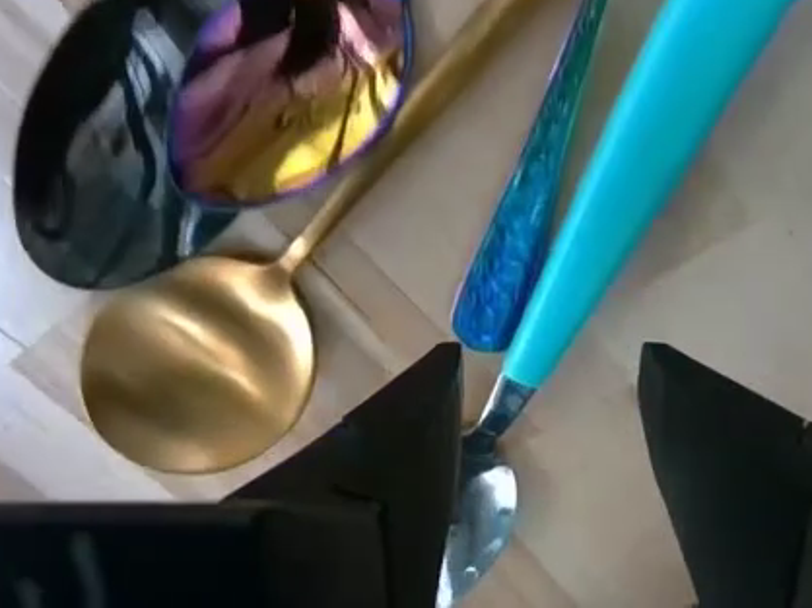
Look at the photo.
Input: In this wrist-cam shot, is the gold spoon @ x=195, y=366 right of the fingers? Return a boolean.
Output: False
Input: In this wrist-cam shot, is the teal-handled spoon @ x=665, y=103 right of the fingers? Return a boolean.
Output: True
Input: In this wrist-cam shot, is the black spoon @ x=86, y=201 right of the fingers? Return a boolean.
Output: False
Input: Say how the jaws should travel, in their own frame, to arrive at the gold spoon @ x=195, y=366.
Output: Left: 3.4 inches, down: 0.9 inches, forward: 1.7 inches
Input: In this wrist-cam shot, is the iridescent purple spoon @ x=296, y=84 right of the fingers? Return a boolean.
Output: False
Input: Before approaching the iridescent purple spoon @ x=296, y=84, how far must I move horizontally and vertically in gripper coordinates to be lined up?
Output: Left: 2.0 inches, up: 1.8 inches
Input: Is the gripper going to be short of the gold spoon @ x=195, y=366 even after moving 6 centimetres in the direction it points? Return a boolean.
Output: False
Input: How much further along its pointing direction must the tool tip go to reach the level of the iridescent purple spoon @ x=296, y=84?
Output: ~1.2 inches
